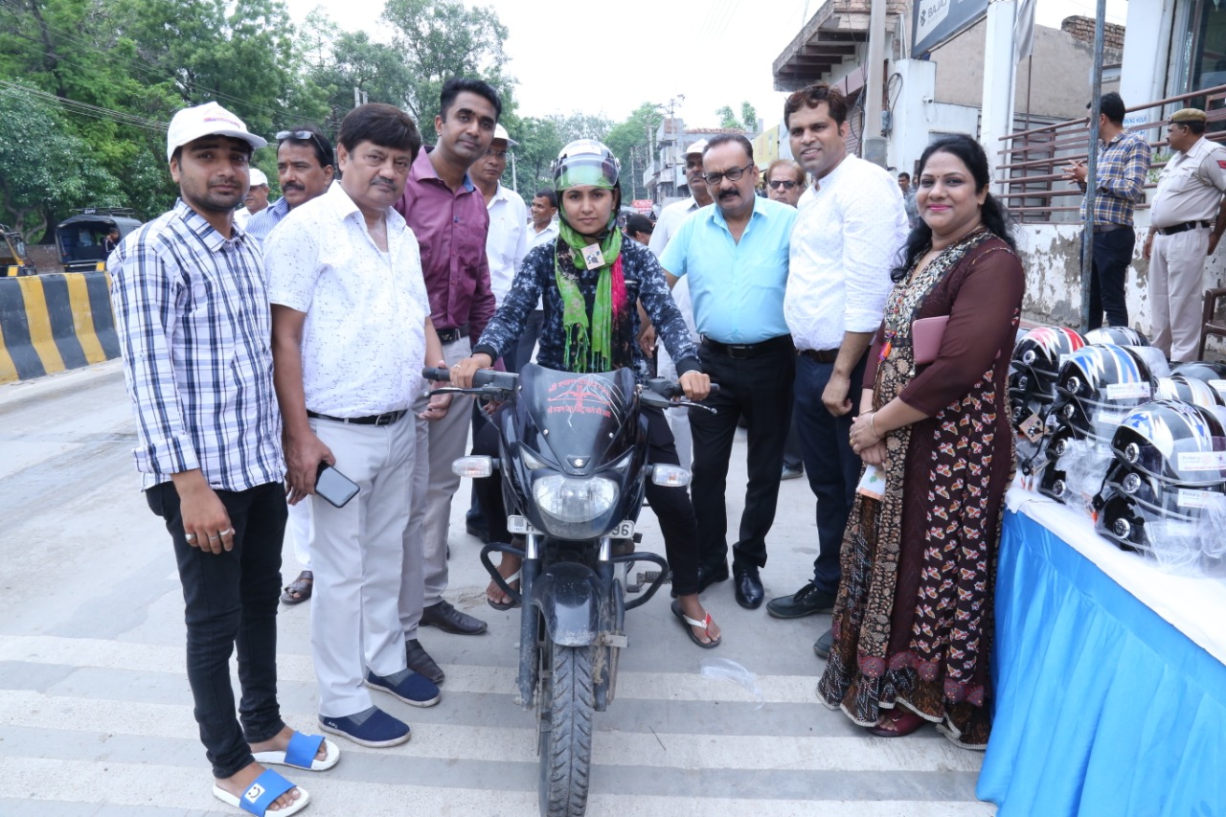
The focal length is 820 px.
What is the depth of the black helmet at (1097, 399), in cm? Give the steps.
Edge pixels: (1061, 425), (1135, 352)
Real size ~ 31.0 cm
Apparent size = sqrt((1135 - 1061)**2 + (425 - 352)**2) = 104 px
Depth = focal length * real size / apparent size = 820 * 31.0 / 104 = 244.4 cm
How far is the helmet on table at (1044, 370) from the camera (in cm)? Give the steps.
Edge pixels: (1068, 327), (1013, 426)
Real size ~ 38.9 cm
Apparent size = sqrt((1068 - 1013)**2 + (426 - 327)**2) = 113 px
Depth = focal length * real size / apparent size = 820 * 38.9 / 113 = 282.3 cm
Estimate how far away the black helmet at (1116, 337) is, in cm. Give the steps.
Edge pixels: (1083, 336), (1146, 336)
Real size ~ 22.4 cm
Apparent size = 1146 - 1083 = 63 px
Depth = focal length * real size / apparent size = 820 * 22.4 / 63 = 291.6 cm
